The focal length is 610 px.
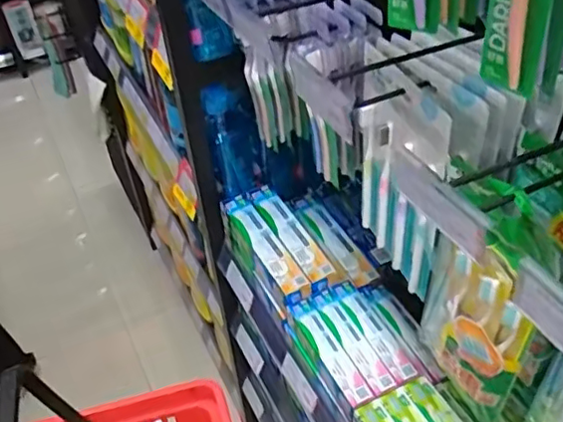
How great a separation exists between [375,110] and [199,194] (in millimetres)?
532

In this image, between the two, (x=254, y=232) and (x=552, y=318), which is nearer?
(x=552, y=318)

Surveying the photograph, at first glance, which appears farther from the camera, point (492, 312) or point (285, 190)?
point (285, 190)

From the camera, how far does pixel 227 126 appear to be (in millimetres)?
978

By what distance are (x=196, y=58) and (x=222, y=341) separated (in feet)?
3.13

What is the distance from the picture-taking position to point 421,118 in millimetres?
573

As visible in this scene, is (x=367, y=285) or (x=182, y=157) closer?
(x=367, y=285)

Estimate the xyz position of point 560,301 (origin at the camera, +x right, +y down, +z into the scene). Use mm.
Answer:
(161, 52, 351)

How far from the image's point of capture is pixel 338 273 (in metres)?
0.93

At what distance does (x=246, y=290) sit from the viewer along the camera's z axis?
1.06m

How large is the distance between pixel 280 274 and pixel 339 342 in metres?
0.13

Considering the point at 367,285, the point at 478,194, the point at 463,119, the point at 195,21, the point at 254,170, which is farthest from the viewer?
the point at 254,170

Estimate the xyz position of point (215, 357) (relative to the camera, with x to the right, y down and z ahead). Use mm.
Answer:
(-185, 415, 1682)

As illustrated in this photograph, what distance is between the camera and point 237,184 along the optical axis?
40.70 inches

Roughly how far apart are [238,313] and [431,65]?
70.0 cm

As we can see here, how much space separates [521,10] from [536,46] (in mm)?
28

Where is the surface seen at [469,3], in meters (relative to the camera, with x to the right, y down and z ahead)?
(0.145, -0.159, 0.483)

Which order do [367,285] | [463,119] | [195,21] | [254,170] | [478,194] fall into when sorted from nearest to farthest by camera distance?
[478,194] → [463,119] → [195,21] → [367,285] → [254,170]

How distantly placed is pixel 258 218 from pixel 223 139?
136 millimetres

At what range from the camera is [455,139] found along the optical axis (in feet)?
2.00

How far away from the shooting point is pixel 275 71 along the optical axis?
2.624 feet

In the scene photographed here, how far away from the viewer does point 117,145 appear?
193.5 cm

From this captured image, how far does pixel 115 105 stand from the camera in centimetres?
176.5
